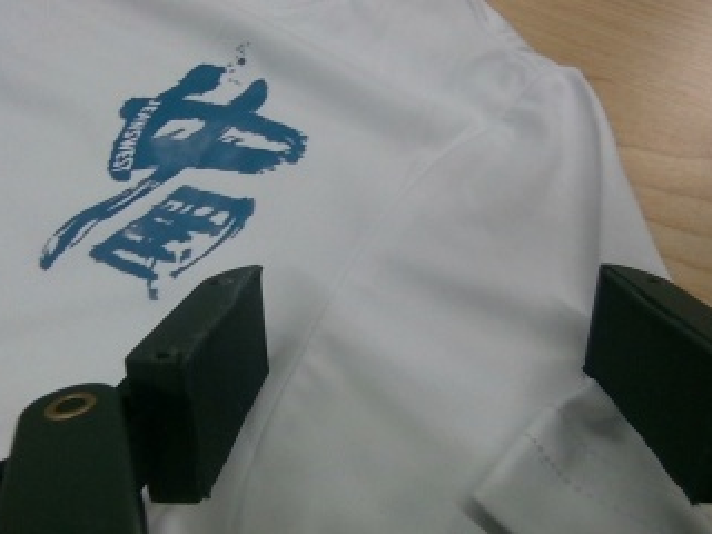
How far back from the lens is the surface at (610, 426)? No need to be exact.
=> Close to 8 cm.
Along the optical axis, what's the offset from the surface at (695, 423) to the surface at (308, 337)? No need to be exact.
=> The surface at (308, 337) sits 3 cm further back.
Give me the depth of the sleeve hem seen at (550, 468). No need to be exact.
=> 8 cm, roughly.
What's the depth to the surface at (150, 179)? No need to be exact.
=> The depth is 14 cm.
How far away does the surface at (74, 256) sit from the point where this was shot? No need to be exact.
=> Maybe 12 cm.
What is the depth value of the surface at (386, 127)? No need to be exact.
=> Its depth is about 14 cm.
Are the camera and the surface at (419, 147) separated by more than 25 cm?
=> no
